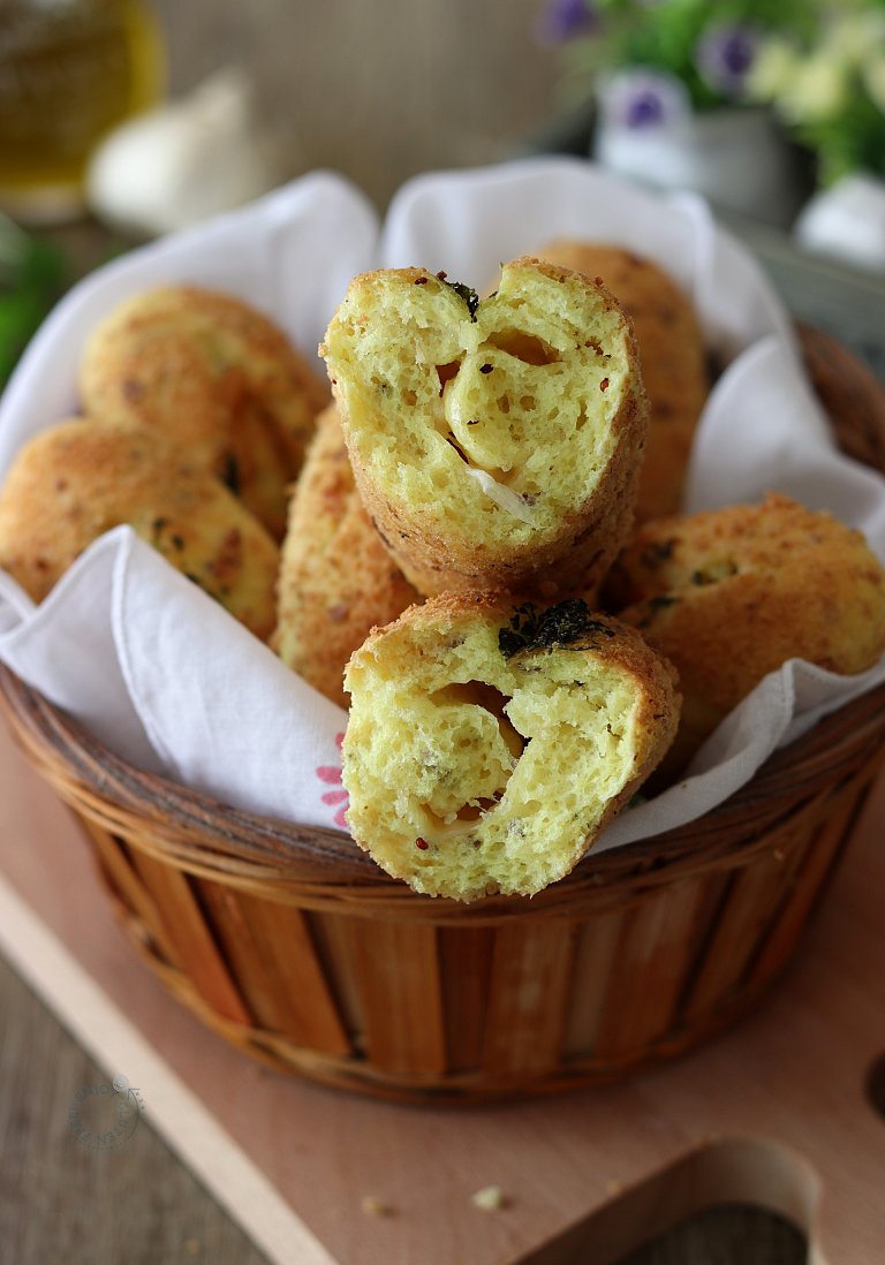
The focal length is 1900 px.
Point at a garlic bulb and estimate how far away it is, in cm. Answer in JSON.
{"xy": [184, 160], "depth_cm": 68.2}
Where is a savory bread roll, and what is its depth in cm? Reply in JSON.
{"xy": [490, 424], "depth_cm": 31.0}
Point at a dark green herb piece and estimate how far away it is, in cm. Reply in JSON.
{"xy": [552, 629], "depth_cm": 31.9}
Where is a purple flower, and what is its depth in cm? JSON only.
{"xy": [643, 100], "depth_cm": 62.5}
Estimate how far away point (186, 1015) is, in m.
0.427
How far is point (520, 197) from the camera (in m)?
0.497
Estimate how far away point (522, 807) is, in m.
0.318
